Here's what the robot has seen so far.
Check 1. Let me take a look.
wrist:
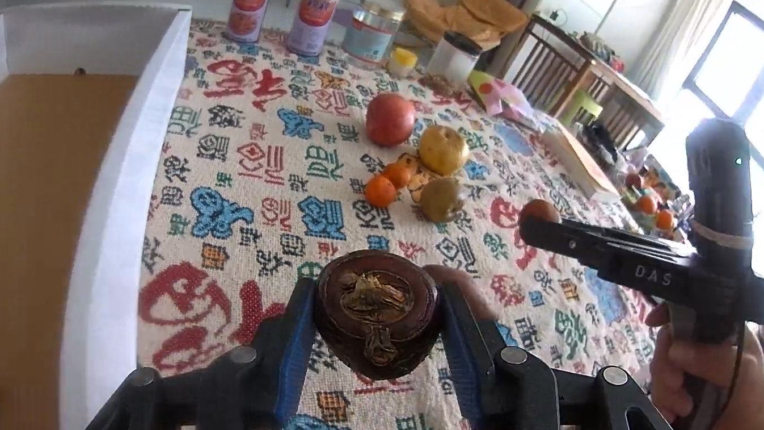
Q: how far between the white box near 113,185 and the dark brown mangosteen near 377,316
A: 16 cm
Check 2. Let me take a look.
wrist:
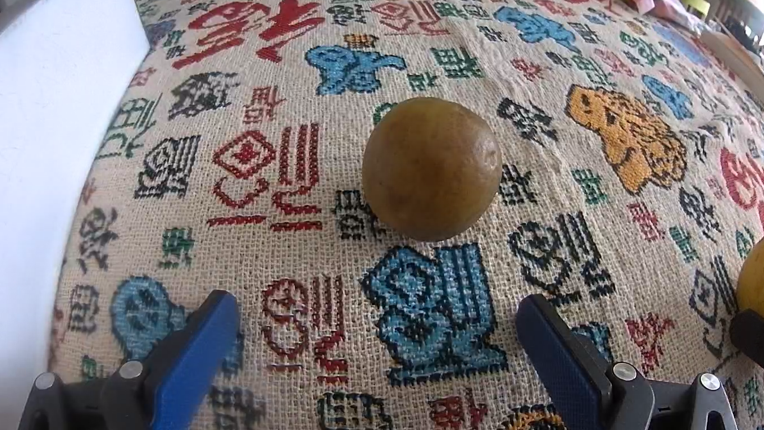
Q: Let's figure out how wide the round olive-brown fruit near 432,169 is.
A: I'd say 5 cm.
